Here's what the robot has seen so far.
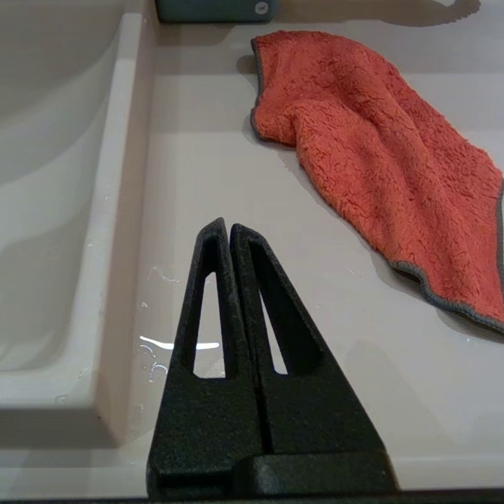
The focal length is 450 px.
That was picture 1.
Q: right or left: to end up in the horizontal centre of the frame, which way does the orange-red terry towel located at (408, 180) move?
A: left
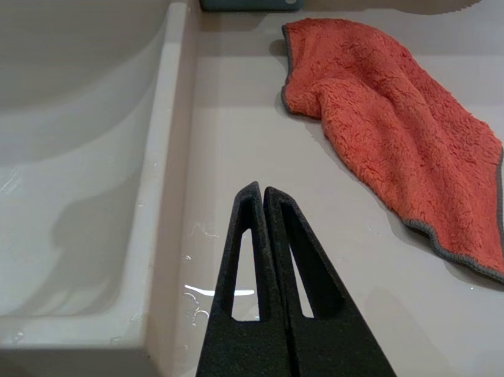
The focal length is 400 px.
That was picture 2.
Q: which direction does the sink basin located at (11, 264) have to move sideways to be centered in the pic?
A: right
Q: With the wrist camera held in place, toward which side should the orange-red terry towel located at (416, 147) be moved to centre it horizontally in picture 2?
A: left
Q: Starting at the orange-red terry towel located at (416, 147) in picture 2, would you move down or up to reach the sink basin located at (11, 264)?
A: down
